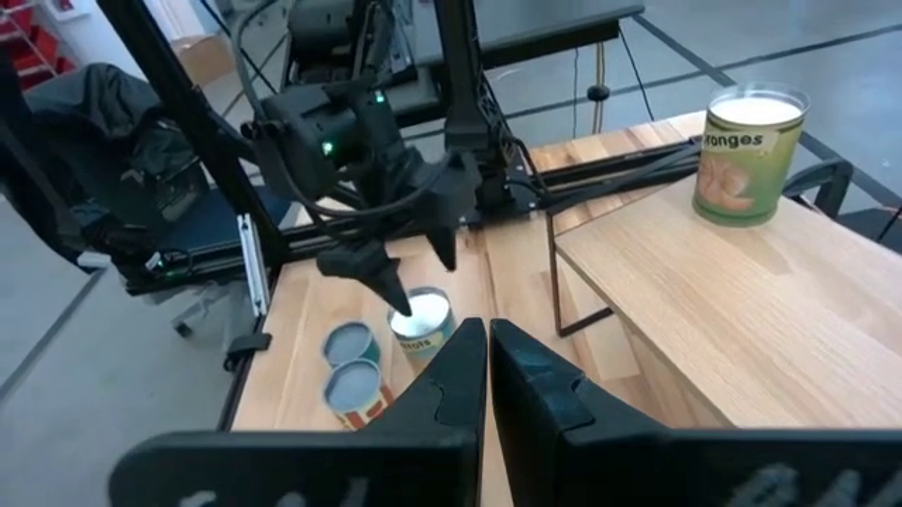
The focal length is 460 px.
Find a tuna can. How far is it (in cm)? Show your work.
Pixel: (424, 330)
Edge pixels: (400, 344), (449, 299)
Apparent size = √((449 - 400)² + (344 - 299)²) = 67 px
Actual size ≈ 6.7 cm
Distance from the camera = focal length · actual size / apparent size = 460 · 6.7 / 67 = 46.0 cm
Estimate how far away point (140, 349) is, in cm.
187.0
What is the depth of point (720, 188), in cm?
38.1
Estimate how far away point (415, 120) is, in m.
0.962
